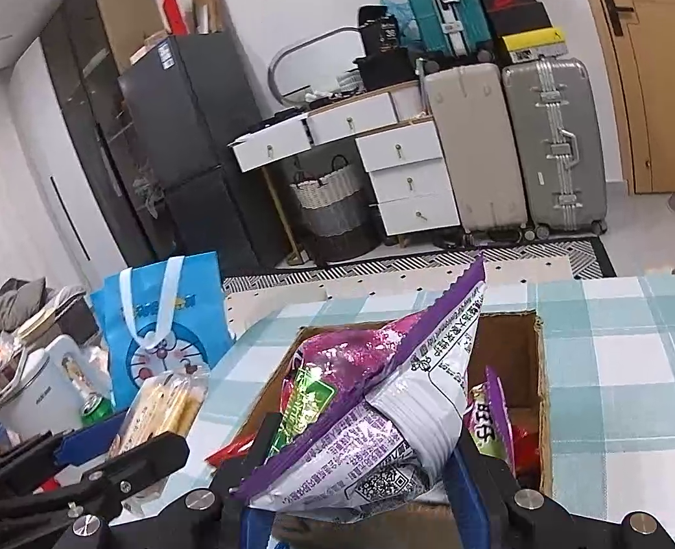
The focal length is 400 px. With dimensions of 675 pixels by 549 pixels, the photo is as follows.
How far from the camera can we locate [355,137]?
70.88 inches

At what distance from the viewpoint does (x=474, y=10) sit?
4.472ft

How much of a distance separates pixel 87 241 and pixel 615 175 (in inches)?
162.94

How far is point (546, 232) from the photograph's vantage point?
1.63 metres

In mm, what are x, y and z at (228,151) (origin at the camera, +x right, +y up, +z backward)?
(-634, 725, -2190)

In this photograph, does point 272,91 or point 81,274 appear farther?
point 81,274

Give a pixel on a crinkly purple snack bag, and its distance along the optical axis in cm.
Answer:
(376, 396), 8.7 cm

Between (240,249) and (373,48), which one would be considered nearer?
(373,48)

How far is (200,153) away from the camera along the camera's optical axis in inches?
84.97

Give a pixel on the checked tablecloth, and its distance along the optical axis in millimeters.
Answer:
(670, 396), 253 millimeters

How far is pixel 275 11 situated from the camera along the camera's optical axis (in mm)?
2072

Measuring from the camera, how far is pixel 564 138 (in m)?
1.41

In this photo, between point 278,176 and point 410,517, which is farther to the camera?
point 278,176

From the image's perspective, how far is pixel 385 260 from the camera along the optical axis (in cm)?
199.4

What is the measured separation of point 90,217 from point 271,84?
1977 millimetres

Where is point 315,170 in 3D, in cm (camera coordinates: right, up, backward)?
(-14.5, 66.4, -249.6)

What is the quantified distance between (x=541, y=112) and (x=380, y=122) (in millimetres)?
714

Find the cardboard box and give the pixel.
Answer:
[535, 346]

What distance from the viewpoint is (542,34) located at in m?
1.36

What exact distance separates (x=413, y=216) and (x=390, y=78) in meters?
0.68
